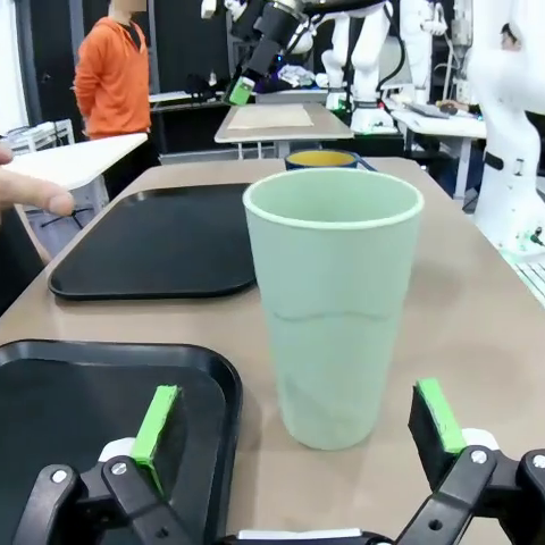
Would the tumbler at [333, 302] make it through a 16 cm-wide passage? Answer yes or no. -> yes
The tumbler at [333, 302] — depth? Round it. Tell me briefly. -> 18 cm from the camera.
